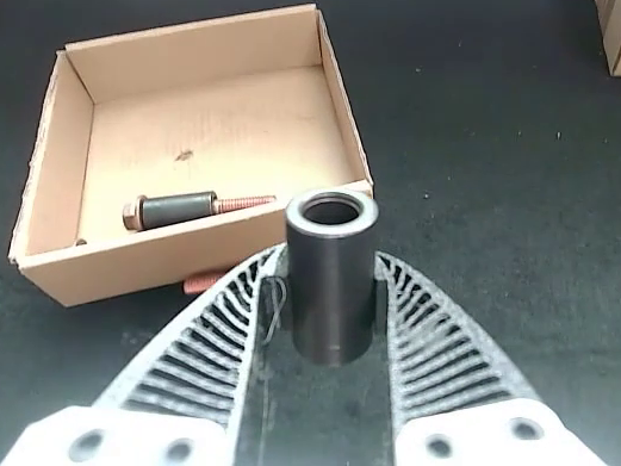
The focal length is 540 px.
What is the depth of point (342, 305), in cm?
11.6
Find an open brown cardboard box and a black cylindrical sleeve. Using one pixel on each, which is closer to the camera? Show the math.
Open brown cardboard box: at (39, 149), depth ≈ 27.0 cm
Black cylindrical sleeve: at (331, 253), depth ≈ 10.9 cm
Depths: 10.9 < 27.0
Closer to the camera: black cylindrical sleeve
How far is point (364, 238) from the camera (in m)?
0.111
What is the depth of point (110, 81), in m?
0.342
